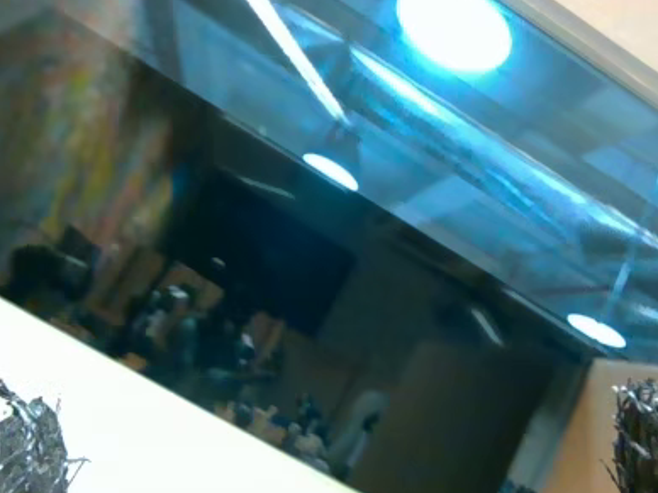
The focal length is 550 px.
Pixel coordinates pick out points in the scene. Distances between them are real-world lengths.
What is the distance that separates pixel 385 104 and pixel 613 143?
0.53 metres

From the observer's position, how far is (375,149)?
4.140 ft

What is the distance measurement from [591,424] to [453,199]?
0.58 m

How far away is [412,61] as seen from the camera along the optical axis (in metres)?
1.32

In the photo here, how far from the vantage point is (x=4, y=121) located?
0.97m

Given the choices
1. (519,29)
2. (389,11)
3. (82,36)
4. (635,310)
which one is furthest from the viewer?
(635,310)

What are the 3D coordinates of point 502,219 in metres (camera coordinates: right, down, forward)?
(0.418, -0.065, 1.320)

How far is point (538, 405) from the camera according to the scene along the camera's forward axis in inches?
42.06

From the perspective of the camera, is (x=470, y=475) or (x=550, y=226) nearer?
(x=470, y=475)

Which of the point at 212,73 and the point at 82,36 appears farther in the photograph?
the point at 212,73

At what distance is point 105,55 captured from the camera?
1073 mm

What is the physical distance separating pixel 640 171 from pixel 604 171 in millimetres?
77

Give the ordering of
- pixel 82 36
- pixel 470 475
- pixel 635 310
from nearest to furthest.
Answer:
pixel 470 475 → pixel 82 36 → pixel 635 310

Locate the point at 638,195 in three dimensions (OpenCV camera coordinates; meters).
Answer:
(0.750, -0.123, 1.322)

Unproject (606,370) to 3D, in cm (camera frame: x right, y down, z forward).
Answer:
(47.8, 21.3, 94.0)

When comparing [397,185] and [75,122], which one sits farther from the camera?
[397,185]

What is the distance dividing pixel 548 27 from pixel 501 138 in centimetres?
33.2

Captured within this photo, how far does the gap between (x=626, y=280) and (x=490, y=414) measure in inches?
23.96

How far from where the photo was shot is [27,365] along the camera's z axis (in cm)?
78.2

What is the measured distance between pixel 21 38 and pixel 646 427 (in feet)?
3.98

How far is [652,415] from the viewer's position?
82mm

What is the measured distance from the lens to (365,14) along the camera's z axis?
51.17 inches

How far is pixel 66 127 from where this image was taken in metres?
1.00
